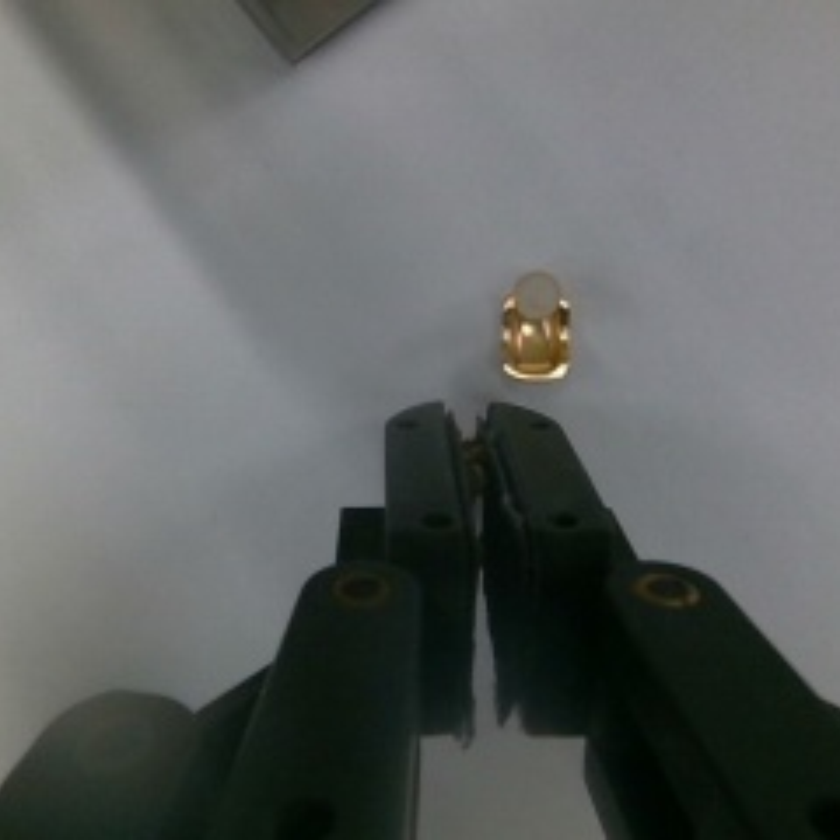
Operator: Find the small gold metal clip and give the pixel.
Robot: (533, 334)
